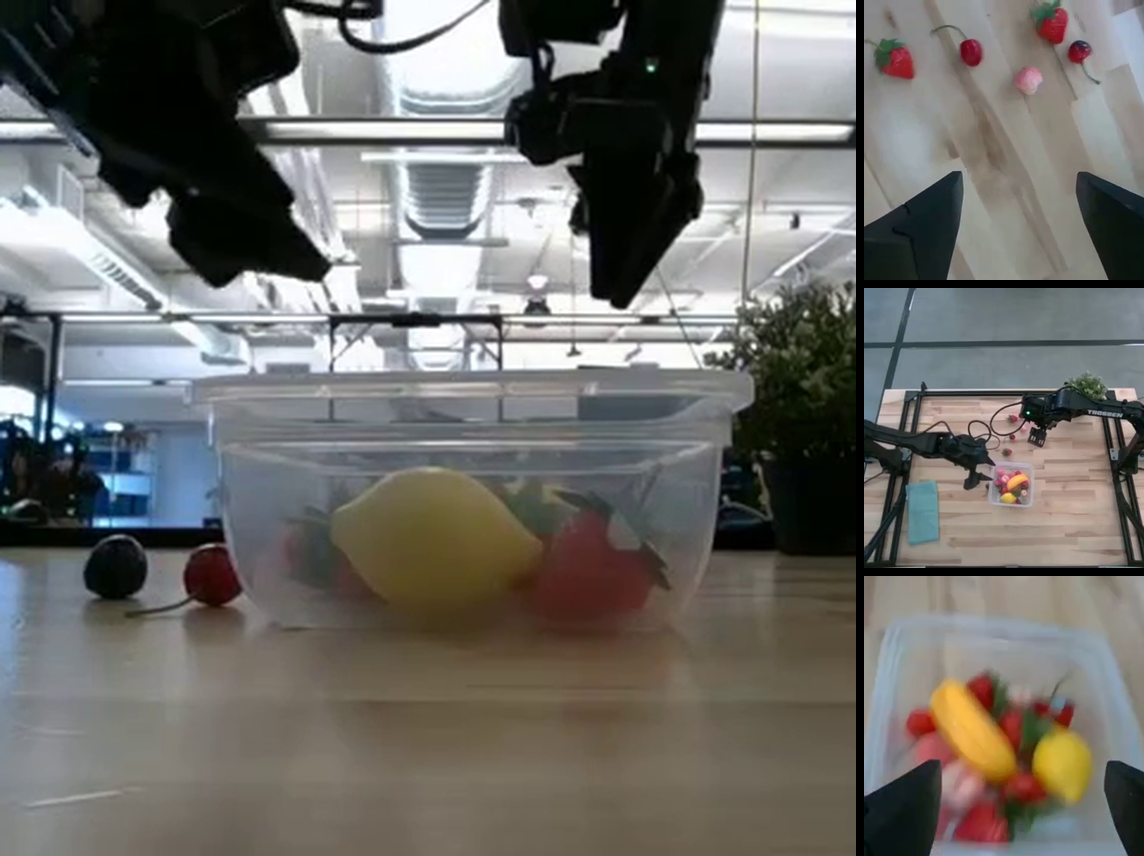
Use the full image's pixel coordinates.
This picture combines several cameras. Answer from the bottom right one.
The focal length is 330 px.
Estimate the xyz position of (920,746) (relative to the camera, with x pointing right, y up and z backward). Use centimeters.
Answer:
(-5.9, -2.1, -23.3)

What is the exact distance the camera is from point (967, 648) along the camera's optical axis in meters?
0.321

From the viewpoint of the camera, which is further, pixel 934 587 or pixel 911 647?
pixel 934 587

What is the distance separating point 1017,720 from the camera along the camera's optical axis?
0.813ft

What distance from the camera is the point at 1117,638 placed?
373 millimetres

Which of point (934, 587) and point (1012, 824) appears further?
point (934, 587)

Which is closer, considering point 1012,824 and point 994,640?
point 1012,824

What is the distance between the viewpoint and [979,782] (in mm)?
223

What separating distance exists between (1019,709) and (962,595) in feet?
0.563

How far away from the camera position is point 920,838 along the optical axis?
0.083 meters

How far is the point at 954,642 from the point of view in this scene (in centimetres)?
32.3

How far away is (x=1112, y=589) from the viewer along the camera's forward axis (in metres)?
0.418

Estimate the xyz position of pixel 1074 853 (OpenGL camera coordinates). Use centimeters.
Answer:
(4.0, -7.7, -18.8)

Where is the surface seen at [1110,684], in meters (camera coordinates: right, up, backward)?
(0.079, 0.023, -0.249)

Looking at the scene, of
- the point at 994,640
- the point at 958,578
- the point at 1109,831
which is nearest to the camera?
the point at 1109,831

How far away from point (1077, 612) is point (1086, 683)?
10.1cm

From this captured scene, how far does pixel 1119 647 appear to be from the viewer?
366mm

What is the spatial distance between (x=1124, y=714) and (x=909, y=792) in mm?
190

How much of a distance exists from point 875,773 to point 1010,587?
0.279 meters

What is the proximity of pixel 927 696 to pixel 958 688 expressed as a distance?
0.048 meters

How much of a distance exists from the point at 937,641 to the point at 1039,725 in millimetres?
137

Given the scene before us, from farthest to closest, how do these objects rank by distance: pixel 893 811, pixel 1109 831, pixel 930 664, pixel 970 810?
pixel 930 664, pixel 1109 831, pixel 970 810, pixel 893 811

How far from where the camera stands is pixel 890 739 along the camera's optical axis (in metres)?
0.259
